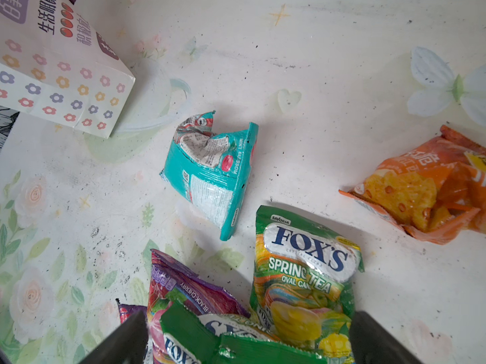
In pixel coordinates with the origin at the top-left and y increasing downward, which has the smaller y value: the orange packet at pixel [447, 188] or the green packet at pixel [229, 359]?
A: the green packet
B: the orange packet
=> B
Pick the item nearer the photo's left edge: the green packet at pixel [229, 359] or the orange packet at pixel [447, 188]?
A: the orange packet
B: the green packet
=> B
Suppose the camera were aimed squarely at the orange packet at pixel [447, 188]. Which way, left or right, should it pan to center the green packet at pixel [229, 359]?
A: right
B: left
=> B
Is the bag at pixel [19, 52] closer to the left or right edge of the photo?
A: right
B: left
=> B
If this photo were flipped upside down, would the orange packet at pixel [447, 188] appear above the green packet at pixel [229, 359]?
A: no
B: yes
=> A
